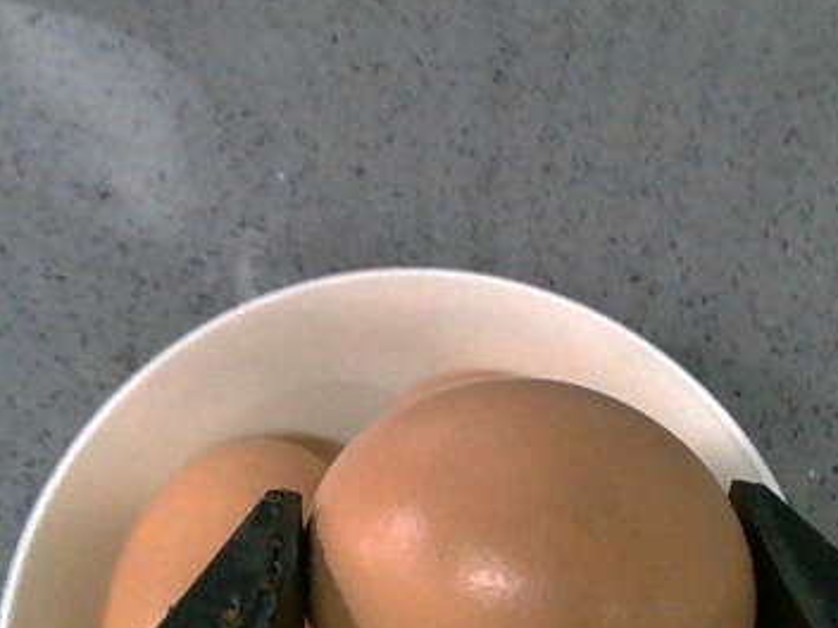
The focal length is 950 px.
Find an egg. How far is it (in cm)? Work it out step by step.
Position in the image: (536, 581)
Opposite edges: (310, 585), (753, 585)
Size in the image = 753 - 310 = 443 px
Physical size: about 4.1 cm
Depth = focal length * physical size / size in the image = 950 * 4.1 / 443 = 8.8 cm
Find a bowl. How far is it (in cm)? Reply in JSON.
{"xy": [308, 360], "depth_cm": 16.9}
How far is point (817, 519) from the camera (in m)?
0.191
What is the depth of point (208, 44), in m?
0.283
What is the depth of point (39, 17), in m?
0.293
